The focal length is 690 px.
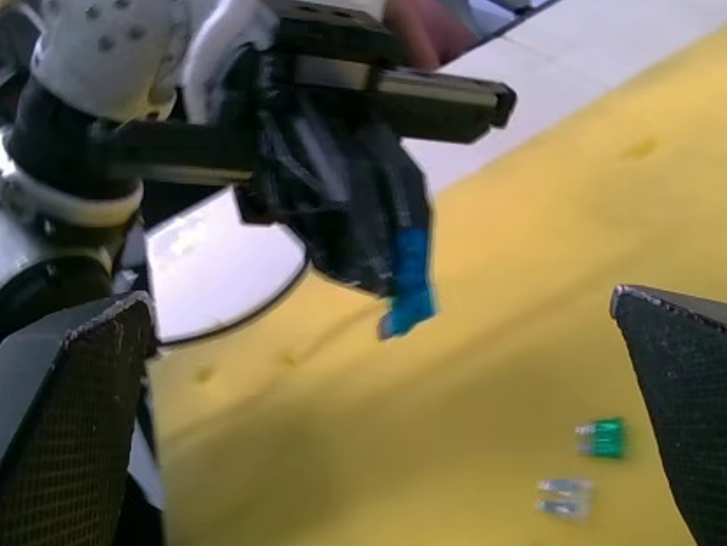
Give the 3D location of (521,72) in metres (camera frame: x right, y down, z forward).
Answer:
(0.139, -0.177, 0.614)

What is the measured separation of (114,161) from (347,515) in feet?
0.694

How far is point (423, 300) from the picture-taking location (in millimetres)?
136

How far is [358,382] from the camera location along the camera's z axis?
0.384 metres

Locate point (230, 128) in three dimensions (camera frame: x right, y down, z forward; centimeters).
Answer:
(-3.7, -4.0, 19.0)

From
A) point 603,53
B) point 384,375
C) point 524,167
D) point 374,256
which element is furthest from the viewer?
point 603,53

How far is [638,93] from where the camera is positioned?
493 millimetres

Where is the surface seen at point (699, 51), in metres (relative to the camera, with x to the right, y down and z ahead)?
(0.239, -0.158, 0.499)

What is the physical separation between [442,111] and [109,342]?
0.473 ft

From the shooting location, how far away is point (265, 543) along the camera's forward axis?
0.332 meters

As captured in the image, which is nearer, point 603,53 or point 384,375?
point 384,375

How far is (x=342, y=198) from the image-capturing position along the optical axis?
0.479 ft

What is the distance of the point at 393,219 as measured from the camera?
143 millimetres

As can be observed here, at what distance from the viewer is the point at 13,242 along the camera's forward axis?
0.956ft

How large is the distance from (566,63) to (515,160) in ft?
0.533

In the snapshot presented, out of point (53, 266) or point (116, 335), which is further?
point (53, 266)

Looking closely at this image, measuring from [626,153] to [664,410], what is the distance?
0.386 m

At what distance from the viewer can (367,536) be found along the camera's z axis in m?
0.313

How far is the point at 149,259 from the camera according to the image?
0.603 metres

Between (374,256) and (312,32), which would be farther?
(312,32)

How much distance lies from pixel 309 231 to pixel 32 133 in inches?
7.03

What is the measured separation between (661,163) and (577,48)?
226mm

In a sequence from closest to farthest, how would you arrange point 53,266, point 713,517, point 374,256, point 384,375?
1. point 713,517
2. point 374,256
3. point 53,266
4. point 384,375
